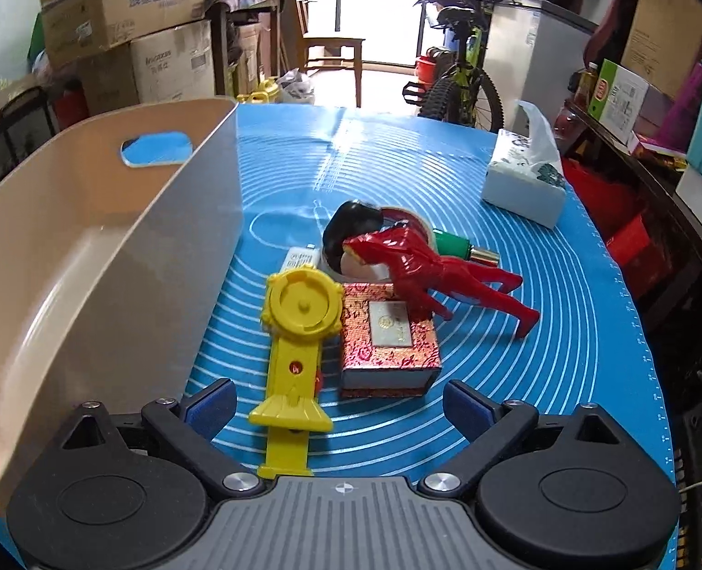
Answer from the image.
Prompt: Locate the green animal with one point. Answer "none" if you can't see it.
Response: none

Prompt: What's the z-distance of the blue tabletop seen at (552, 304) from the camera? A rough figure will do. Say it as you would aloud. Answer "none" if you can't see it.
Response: Two hundred fifty-eight millimetres.

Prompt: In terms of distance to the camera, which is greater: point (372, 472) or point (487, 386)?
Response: Point (487, 386).

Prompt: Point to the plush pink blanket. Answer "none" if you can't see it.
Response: none

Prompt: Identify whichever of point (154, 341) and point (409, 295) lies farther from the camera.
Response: Point (409, 295).

